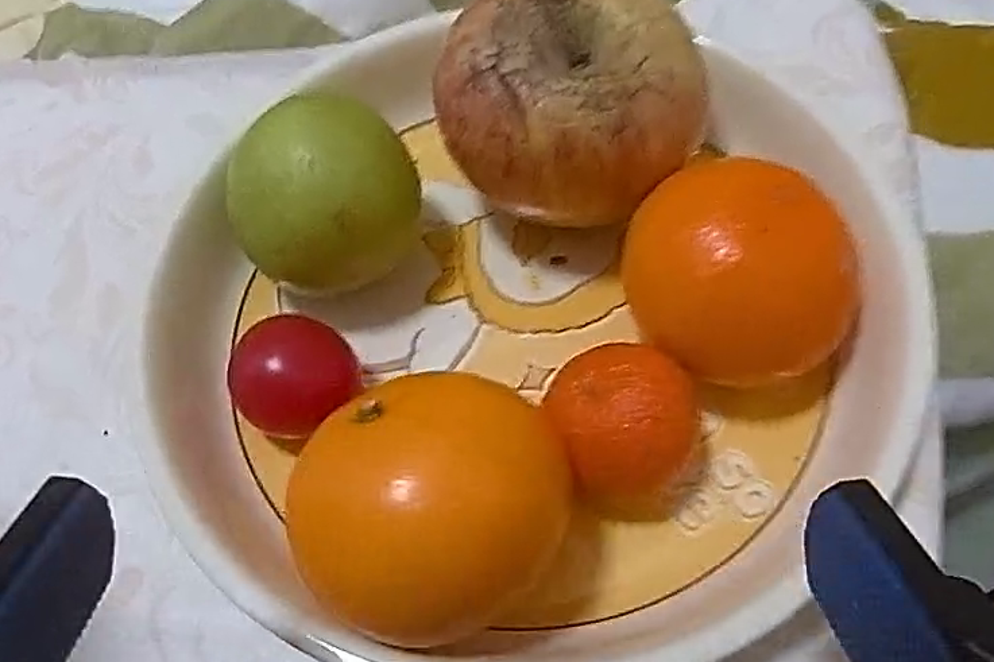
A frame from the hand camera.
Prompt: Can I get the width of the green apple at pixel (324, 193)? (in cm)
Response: 5.0 cm

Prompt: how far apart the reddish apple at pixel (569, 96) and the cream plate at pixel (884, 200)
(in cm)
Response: 8.6 cm

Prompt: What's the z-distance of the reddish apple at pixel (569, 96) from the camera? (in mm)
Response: 191 mm

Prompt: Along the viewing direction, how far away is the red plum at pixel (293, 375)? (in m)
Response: 0.191 m

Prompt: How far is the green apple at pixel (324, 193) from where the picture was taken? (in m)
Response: 0.198 m

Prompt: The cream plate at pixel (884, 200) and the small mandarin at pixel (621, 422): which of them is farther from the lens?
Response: the cream plate

